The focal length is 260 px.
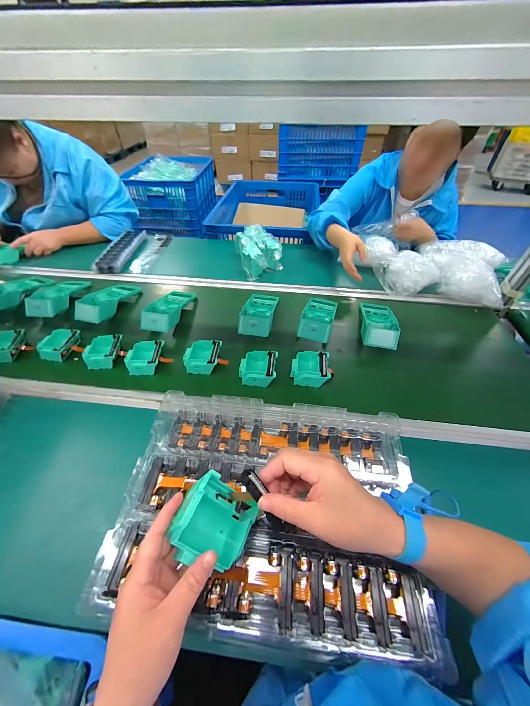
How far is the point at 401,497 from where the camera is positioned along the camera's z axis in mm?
253

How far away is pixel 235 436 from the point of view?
1.394 ft

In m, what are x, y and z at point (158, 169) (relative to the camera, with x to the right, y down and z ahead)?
(-0.777, -1.346, 1.905)

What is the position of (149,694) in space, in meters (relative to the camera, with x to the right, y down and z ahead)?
(-0.085, 0.249, 0.190)

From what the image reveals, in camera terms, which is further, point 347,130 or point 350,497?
point 347,130

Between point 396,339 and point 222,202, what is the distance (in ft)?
3.62

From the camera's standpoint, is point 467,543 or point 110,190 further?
point 110,190

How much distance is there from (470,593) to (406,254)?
790mm

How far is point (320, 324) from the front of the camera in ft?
2.13

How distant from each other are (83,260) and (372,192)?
45.26 inches

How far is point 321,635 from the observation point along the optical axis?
264mm

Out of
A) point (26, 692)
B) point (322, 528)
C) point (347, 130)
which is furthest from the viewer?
point (347, 130)

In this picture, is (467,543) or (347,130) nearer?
(467,543)

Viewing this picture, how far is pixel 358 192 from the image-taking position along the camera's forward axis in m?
0.97

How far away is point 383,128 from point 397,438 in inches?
79.16

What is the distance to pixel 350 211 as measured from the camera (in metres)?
1.00

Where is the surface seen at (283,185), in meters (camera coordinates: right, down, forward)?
(0.113, -1.034, 1.599)

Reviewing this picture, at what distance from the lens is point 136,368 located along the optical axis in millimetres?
577

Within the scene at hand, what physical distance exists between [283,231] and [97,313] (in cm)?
75.6

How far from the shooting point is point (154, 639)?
0.662 feet

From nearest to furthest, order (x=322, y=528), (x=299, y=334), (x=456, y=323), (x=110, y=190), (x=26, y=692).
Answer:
(x=322, y=528), (x=26, y=692), (x=299, y=334), (x=456, y=323), (x=110, y=190)

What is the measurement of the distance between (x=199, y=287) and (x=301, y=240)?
513mm

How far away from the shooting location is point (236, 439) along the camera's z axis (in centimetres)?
42.0
